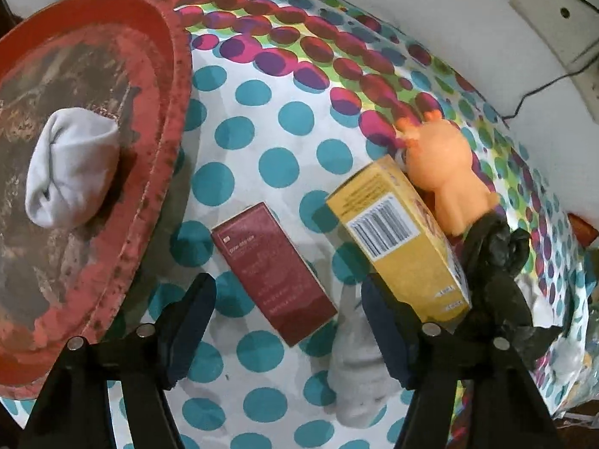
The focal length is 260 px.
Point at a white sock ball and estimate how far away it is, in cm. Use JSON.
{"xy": [71, 167], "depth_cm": 8.7}
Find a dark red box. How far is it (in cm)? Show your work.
Position in the image: (271, 270)
Edge pixels: (246, 292), (299, 255)
Apparent size = sqrt((299 - 246)^2 + (292 - 255)^2) = 65 px
Real size: about 2.8 cm
Depth = focal length * real size / apparent size = 260 * 2.8 / 65 = 11.2 cm
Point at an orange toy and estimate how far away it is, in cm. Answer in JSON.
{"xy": [447, 171], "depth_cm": 13.3}
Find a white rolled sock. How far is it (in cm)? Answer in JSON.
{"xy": [355, 380], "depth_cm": 10.4}
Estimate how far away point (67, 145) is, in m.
0.084
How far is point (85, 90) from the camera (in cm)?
13.8
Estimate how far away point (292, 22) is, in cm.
18.8
